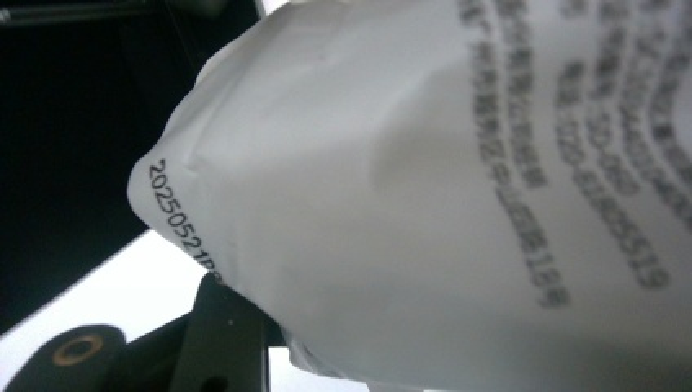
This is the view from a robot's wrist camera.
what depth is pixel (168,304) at 28.9 centimeters
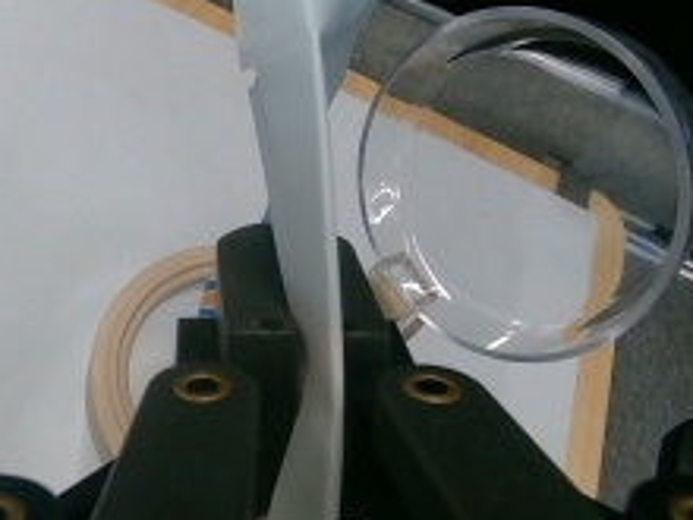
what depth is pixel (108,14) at 34.9 centimeters
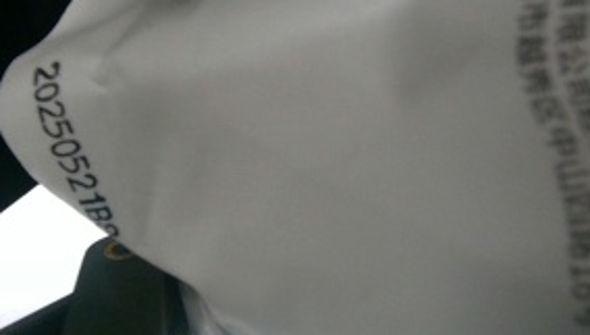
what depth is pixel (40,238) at 35.3 centimeters
